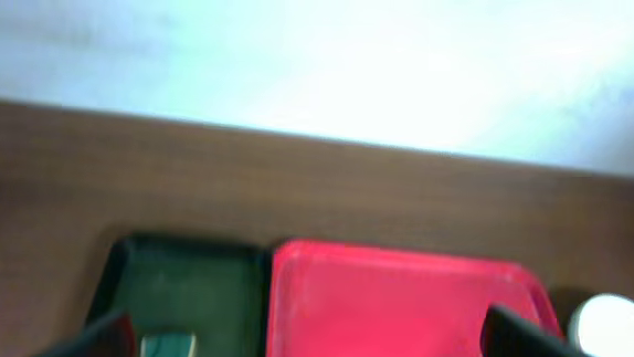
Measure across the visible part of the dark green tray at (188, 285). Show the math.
Physical size ≈ 18.9 cm
Opposite edges: (91, 308), (265, 324)
Size in the image = √((265 − 91)² + (324 − 308)²) = 175 px
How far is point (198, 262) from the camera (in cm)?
45.8
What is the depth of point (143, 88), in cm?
54.8
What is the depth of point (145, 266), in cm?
44.1
